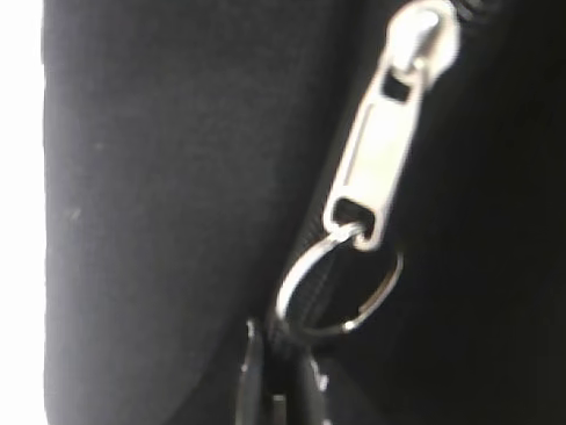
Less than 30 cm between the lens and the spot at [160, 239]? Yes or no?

Yes.

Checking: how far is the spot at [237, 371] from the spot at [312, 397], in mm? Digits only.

14

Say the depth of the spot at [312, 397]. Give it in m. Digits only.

0.088

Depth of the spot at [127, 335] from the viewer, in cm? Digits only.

12.3

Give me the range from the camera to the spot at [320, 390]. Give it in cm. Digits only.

8.9

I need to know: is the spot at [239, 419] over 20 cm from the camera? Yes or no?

No.

